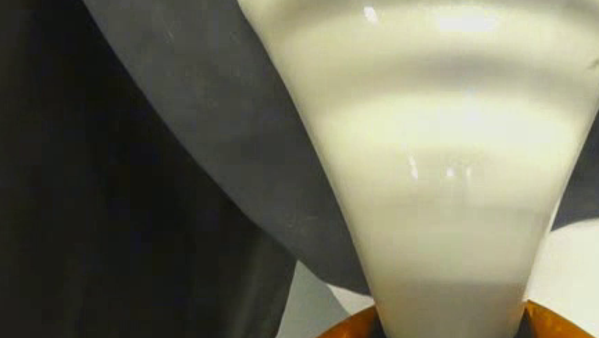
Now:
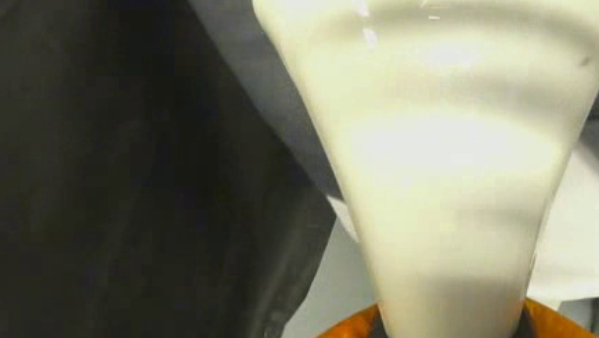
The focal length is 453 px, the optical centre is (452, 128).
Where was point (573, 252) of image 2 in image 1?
out of view
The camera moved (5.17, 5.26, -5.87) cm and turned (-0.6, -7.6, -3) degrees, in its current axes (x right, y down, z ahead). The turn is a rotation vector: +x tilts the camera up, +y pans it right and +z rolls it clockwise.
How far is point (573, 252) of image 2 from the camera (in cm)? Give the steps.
Match in image 1: out of view, so can't triangulate
Estimated depth: about 36.4 cm
